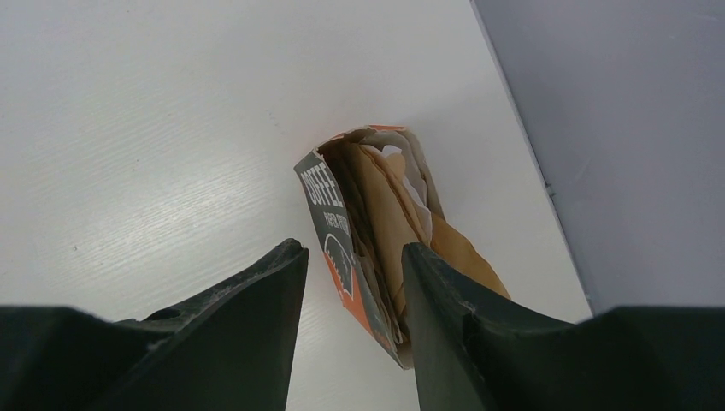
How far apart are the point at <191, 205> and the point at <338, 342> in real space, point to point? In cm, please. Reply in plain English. As the crow flies, the point at <191, 205> to the point at <338, 342> is 17.7 cm.
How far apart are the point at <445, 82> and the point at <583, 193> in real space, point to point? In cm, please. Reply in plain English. As the crow flies, the point at <445, 82> to the point at <583, 193> is 18.6 cm.
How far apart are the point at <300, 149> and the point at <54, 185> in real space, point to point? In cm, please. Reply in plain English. As the crow flies, the point at <300, 149> to the point at <54, 185> is 19.5 cm.
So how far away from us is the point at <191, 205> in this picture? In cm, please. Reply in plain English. Seen from the camera, the point at <191, 205> lies at a depth of 30.7 cm.
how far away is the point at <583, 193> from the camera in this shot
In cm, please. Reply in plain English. The point at <583, 193> appears at a camera distance of 37.9 cm.
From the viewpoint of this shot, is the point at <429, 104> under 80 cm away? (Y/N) Y
